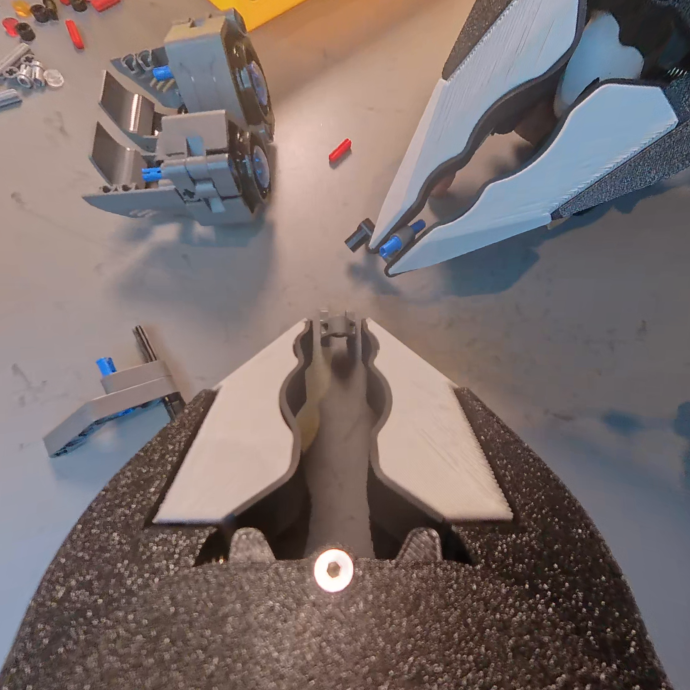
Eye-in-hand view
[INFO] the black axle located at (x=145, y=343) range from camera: 14.2 cm.
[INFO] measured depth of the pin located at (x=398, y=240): 14.2 cm.
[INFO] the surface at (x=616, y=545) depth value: 14.3 cm.
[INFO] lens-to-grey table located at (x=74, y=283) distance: 15.1 cm.
